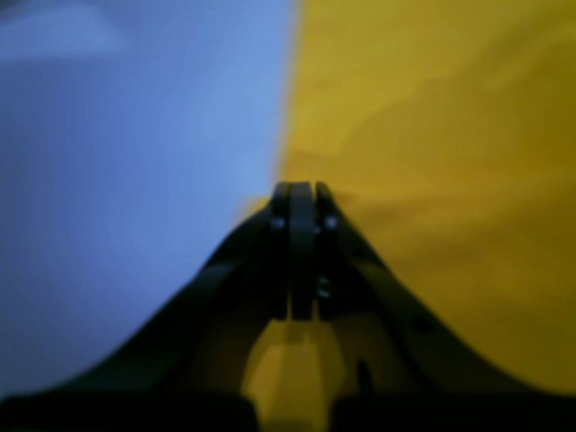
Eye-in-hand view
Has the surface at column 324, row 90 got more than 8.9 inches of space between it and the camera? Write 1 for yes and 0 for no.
0
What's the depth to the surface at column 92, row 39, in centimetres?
Estimated at 27.0 centimetres.
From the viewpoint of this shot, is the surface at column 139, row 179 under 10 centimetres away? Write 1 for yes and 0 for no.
0
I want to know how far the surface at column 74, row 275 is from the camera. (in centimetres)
Close to 17.9 centimetres.
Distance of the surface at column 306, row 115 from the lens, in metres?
It's 0.166 metres away.
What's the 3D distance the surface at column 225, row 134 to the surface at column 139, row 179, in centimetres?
It's about 5.7 centimetres.
